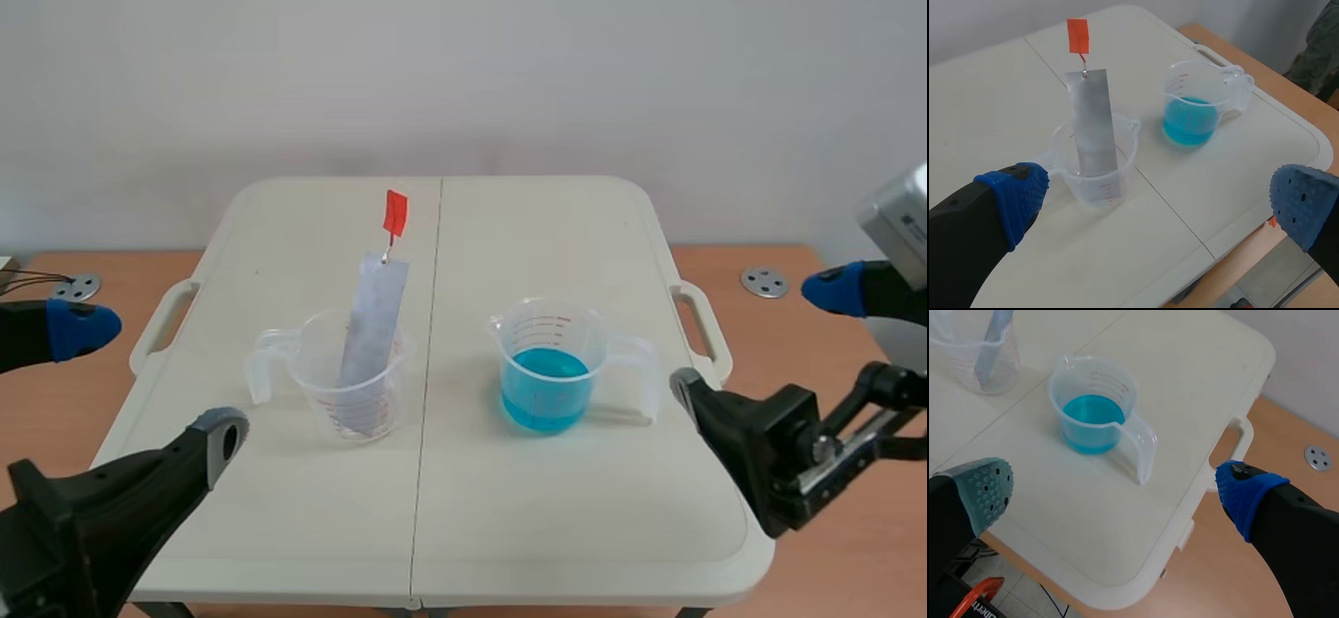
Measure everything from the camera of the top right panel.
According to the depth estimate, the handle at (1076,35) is 293 millimeters from the camera.
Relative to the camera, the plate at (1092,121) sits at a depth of 321 millimeters.
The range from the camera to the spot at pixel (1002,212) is 86 millimeters.
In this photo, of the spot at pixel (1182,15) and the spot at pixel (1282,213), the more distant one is the spot at pixel (1182,15).
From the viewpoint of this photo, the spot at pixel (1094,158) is 334 millimeters away.
